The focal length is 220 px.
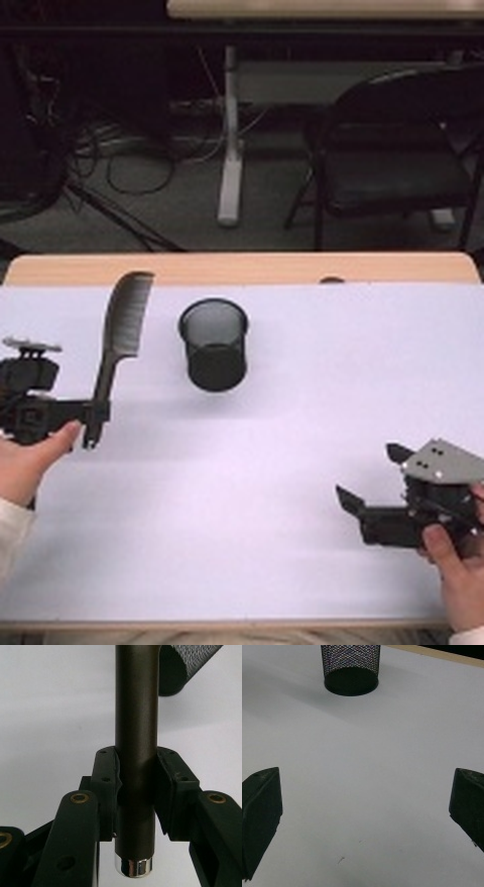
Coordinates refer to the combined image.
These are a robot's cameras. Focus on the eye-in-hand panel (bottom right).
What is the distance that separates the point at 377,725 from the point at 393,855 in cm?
15.5

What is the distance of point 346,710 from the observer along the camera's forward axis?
28.4 centimetres

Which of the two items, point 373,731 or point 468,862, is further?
point 373,731

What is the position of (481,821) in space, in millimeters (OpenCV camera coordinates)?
(43, 20, 82)

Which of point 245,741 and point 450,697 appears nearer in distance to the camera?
point 245,741

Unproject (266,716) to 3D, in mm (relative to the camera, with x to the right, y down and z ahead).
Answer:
(-125, -65, 274)

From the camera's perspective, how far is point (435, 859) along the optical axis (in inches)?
6.31

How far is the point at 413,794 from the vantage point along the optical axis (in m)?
0.20

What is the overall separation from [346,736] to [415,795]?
0.10 m

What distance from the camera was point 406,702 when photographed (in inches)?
11.79

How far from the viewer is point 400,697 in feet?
1.02

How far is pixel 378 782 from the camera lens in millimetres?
206

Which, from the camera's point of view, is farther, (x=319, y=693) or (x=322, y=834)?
(x=319, y=693)

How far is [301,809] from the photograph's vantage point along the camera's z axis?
7.21 inches

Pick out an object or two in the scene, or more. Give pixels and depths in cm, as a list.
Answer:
- cup (350, 669): 28.5 cm

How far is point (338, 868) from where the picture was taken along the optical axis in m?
0.15

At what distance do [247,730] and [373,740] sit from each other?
0.496ft

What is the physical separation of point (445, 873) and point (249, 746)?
22.1 centimetres
